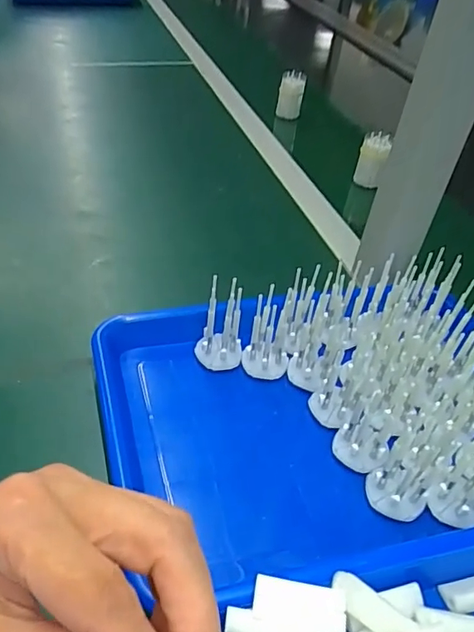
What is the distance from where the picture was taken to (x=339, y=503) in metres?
0.34

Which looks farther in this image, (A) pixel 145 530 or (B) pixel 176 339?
(B) pixel 176 339

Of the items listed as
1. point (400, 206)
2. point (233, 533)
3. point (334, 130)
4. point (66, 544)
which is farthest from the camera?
point (334, 130)

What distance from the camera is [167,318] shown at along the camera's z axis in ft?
1.43

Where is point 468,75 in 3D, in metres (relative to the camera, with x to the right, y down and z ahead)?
(0.177, -0.182, 0.431)

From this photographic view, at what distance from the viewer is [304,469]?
1.188 ft

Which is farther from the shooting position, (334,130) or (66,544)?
(334,130)

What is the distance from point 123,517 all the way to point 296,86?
0.87 meters

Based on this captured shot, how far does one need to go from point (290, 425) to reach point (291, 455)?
0.087ft

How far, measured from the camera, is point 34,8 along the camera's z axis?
4.582 ft

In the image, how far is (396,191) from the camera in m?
0.50

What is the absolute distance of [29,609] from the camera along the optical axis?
0.15 m

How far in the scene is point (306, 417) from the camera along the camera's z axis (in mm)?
394

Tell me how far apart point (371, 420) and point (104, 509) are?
264 mm

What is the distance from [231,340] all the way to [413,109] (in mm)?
242

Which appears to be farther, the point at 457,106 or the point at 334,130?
the point at 334,130

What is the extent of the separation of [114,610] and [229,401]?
0.28 meters

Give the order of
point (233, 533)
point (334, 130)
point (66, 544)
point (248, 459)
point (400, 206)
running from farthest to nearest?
point (334, 130)
point (400, 206)
point (248, 459)
point (233, 533)
point (66, 544)

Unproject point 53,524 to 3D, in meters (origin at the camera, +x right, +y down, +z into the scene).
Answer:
(-0.054, 0.061, 0.141)

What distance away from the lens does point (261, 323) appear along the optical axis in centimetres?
40.7

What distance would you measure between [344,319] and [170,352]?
15.2 cm

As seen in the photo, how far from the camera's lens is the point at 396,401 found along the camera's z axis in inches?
14.99

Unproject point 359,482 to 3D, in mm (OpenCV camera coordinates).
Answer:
(85, 117, 353)
